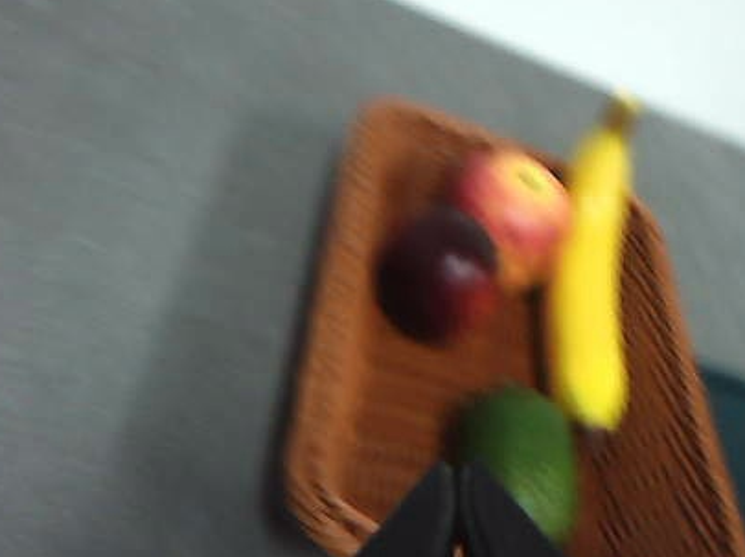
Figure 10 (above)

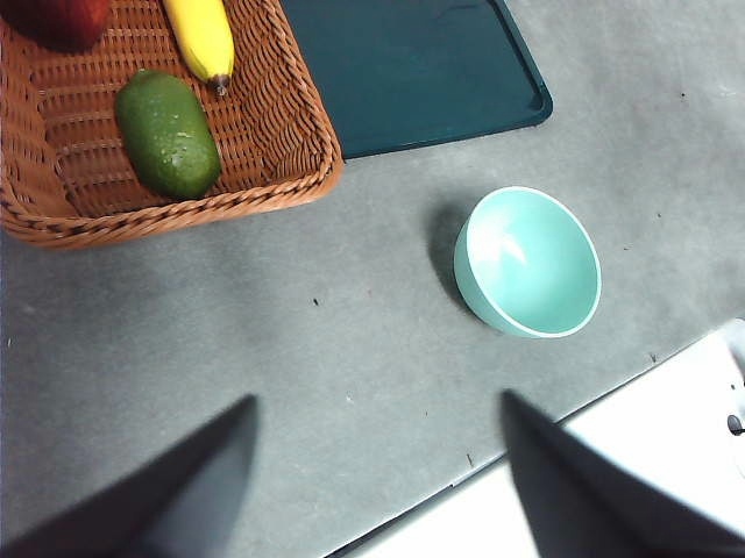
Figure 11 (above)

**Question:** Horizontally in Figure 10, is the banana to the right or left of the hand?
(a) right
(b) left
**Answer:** a

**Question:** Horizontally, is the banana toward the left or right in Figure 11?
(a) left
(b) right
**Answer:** a

